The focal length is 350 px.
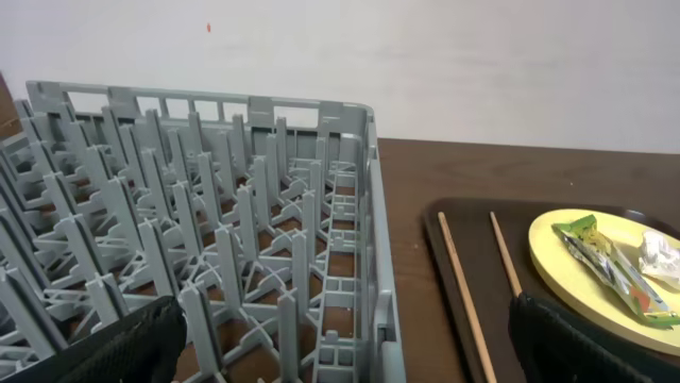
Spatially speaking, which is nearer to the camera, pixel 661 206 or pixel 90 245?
pixel 90 245

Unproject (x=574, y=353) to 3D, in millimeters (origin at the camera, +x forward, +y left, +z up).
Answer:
(65, -44, -31)

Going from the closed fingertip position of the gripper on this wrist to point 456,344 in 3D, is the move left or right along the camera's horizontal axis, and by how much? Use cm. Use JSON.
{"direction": "right", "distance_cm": 9.2}

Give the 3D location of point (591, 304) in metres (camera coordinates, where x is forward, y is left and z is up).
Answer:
(0.302, -0.221, -0.100)

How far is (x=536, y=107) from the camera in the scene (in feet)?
1.939

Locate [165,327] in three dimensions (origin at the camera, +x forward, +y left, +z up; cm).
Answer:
(8.8, 4.6, -3.5)

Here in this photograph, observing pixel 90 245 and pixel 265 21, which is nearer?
pixel 90 245

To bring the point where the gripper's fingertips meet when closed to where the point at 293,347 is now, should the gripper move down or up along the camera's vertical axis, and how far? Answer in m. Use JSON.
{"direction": "down", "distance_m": 0.062}

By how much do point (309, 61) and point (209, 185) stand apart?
0.289 metres

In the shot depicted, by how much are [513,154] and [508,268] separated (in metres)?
0.316

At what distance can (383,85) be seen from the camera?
0.568 metres

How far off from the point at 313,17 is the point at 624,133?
0.583 meters

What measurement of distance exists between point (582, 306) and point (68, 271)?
1.488ft

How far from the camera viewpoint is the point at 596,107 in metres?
0.592

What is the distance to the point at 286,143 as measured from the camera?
455 mm

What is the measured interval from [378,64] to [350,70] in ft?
0.153

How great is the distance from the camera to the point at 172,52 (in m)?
0.539

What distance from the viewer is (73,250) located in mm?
256

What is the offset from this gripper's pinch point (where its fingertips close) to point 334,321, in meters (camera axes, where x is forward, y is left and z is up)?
(0.190, 0.006, -0.073)

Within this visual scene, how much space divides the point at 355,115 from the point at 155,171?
251 mm

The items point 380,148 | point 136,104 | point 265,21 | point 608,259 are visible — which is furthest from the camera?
point 380,148

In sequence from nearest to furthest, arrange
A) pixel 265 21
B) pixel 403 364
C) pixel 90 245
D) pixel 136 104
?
pixel 403 364 → pixel 90 245 → pixel 136 104 → pixel 265 21

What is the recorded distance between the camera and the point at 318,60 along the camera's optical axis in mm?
545

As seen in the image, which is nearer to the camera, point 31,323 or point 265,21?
point 31,323

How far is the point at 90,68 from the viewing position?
1.812 feet

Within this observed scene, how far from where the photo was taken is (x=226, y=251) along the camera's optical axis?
25.0cm

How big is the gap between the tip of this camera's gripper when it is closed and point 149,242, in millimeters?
206
